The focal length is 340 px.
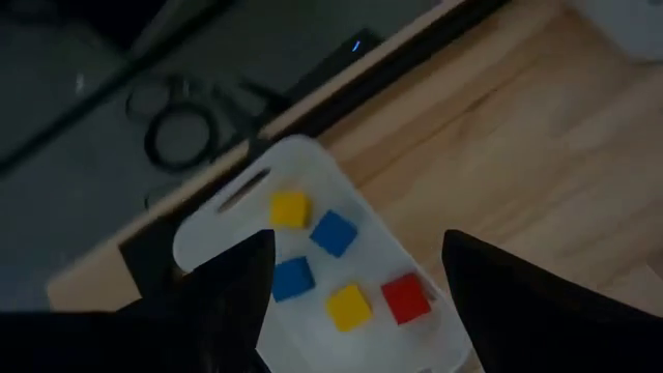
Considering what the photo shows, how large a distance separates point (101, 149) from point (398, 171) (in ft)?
4.96

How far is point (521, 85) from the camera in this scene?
1.016 feet

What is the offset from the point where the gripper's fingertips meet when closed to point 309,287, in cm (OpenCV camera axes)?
(-3.1, 6.6, 18.1)

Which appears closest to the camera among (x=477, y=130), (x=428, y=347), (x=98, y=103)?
(x=428, y=347)

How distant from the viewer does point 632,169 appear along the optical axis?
0.927ft

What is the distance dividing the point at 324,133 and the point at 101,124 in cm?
147.9

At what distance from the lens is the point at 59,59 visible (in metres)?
1.50

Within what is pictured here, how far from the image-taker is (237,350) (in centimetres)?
7.5

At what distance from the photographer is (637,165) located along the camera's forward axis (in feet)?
0.93

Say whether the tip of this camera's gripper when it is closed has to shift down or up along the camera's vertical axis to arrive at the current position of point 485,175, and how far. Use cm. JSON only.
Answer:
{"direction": "up", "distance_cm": 3.2}

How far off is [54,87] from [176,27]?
63.2 centimetres

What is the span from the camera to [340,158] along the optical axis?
1.078 ft

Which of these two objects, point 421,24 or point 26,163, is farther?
point 26,163

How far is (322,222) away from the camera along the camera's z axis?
0.952ft

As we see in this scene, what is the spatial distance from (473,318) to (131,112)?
1.62 m

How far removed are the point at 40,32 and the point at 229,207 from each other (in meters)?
1.93

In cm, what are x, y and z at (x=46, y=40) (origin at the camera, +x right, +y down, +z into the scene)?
(-132.6, -68.5, 153.2)

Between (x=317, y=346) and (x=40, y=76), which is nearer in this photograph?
(x=317, y=346)

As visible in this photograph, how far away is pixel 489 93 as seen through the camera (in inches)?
12.34

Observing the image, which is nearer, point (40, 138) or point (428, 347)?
point (428, 347)

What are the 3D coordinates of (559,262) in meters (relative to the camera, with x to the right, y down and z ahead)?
(0.191, 0.062, 0.281)

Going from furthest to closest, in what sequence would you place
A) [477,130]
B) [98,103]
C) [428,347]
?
[98,103]
[477,130]
[428,347]

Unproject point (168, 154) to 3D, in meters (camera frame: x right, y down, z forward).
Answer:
(-0.661, -0.138, 1.336)

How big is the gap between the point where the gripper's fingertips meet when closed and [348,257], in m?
0.21

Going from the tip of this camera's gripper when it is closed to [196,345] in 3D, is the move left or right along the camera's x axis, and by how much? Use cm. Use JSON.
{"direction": "left", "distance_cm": 3.4}

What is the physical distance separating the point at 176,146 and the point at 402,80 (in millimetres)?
1223

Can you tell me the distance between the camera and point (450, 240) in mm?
103
